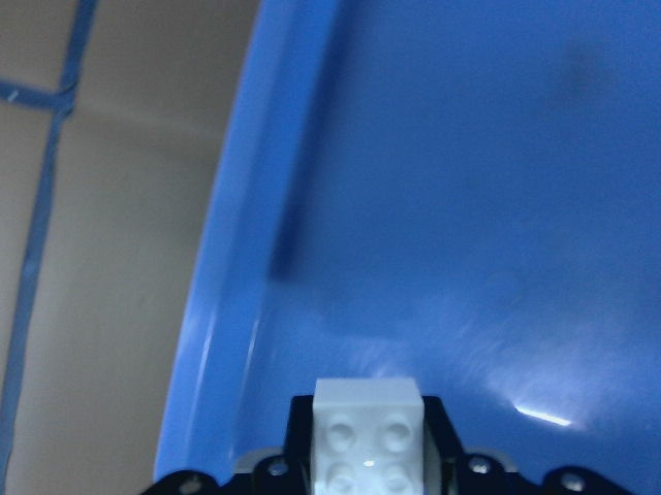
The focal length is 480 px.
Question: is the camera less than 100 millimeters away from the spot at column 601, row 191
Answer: no

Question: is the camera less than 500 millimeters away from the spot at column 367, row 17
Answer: yes

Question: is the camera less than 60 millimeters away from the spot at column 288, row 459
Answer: no

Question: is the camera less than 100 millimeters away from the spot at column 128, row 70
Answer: no

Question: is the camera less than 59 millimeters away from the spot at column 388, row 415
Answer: no

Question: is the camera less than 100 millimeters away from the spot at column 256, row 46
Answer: no

